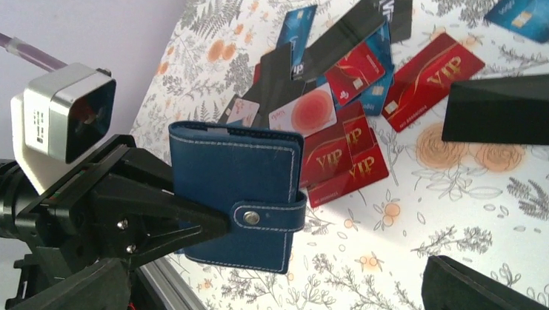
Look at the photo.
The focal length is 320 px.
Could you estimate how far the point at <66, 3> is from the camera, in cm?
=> Roughly 58.3 centimetres.
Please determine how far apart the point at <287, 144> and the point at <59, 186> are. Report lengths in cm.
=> Roughly 13.7 centimetres.
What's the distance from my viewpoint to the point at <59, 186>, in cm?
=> Roughly 18.4 centimetres.
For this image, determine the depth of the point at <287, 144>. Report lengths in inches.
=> Roughly 6.7 inches.
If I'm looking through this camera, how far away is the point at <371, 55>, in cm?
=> Roughly 32.6 centimetres.
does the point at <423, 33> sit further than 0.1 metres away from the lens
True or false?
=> True.
